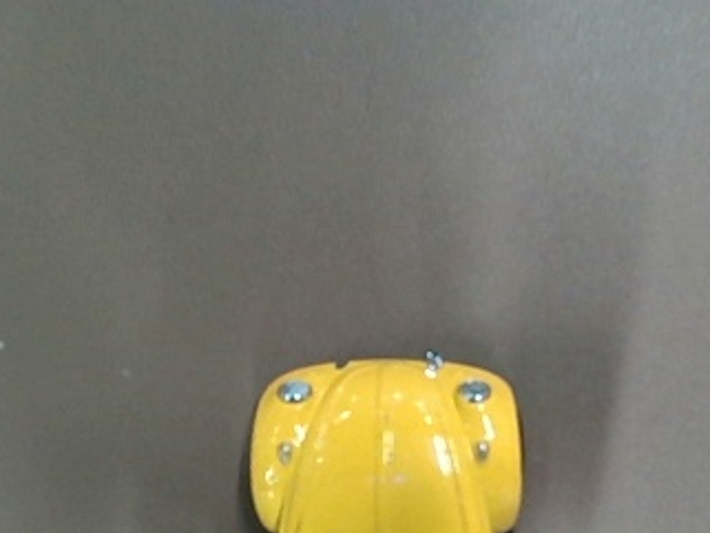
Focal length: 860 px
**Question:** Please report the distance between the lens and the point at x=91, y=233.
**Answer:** 0.165 metres

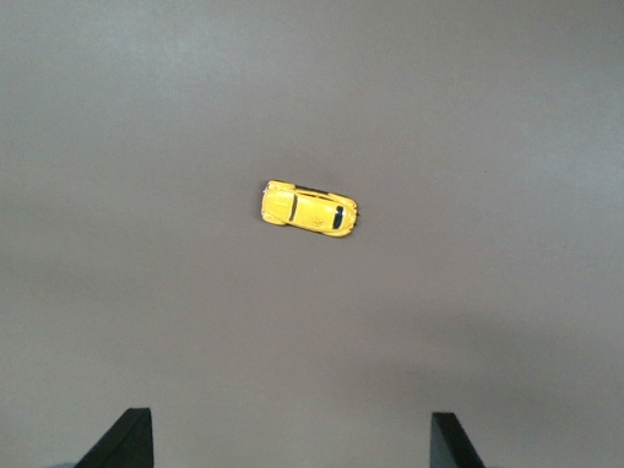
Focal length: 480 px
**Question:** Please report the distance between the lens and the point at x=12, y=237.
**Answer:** 0.577 metres

